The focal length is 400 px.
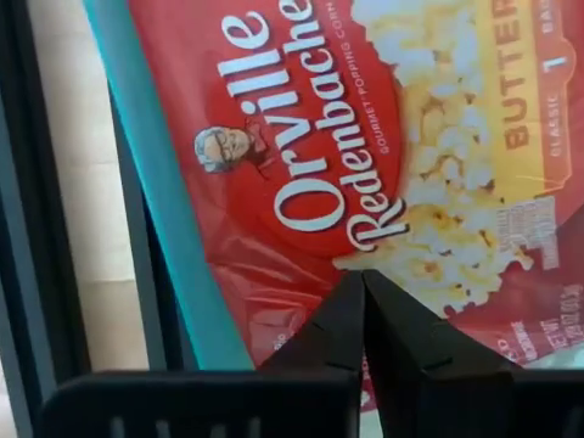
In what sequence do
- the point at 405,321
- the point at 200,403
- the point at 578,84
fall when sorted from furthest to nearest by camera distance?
the point at 578,84 → the point at 405,321 → the point at 200,403

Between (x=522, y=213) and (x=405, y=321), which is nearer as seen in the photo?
(x=405, y=321)

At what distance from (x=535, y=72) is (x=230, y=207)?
0.085 meters

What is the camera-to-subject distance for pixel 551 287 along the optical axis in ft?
0.339

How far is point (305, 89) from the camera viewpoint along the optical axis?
0.098 meters

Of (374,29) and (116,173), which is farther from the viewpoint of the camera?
(116,173)

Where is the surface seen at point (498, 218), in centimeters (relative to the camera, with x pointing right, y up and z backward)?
(5.5, 0.0, -10.1)

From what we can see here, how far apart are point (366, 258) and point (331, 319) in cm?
3.5

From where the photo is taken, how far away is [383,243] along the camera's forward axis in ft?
0.341

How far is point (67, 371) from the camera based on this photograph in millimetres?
161

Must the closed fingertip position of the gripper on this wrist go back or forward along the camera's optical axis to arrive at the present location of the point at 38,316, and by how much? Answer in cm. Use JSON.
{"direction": "forward", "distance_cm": 4.4}

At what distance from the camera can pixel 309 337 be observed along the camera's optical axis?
0.219 feet

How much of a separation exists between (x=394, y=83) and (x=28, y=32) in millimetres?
135

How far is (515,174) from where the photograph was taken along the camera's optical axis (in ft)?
0.324

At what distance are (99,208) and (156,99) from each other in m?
0.077

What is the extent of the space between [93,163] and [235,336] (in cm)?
9.3

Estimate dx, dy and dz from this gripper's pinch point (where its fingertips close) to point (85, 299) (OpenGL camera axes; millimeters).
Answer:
(-102, -12, -56)

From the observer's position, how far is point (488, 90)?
9.6cm

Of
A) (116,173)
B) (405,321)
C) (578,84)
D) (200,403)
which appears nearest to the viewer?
(200,403)

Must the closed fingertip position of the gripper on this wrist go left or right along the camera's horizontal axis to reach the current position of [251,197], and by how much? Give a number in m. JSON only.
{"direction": "left", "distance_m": 0.030}

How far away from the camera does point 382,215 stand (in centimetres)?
10.3

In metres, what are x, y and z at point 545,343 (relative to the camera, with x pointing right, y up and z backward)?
(0.072, -0.035, -0.105)

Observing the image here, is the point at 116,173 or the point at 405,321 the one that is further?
the point at 116,173

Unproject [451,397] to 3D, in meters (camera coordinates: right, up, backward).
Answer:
(0.020, -0.022, -0.047)

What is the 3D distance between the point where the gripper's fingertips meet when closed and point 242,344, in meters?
0.036

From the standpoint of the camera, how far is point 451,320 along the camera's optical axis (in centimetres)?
10.5

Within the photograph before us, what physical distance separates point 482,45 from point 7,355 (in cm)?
19.0
